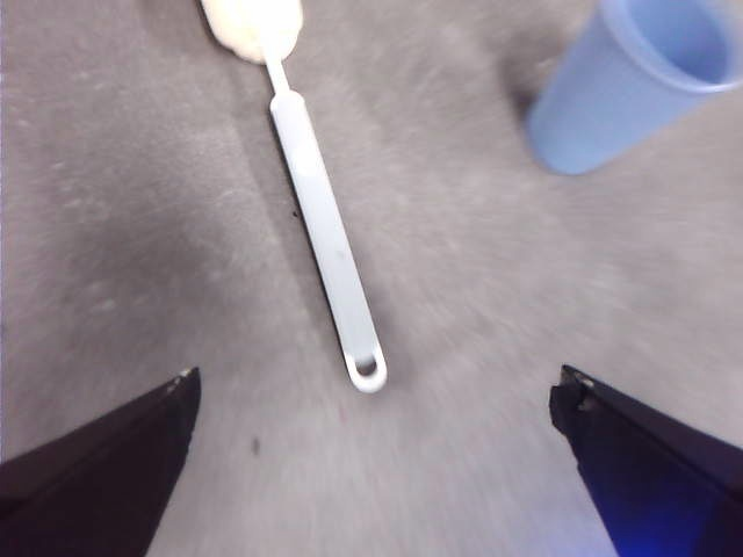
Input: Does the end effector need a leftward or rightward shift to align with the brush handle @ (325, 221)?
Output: Left.
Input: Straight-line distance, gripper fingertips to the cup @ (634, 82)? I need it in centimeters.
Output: Approx. 23 centimeters.
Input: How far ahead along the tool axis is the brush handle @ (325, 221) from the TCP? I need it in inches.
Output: Approx. 6 inches.
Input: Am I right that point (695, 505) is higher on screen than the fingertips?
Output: No.
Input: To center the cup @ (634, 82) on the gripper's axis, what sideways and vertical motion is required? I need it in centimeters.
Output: 13 centimeters right, 7 centimeters up.
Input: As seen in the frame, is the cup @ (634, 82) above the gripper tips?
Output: Yes.
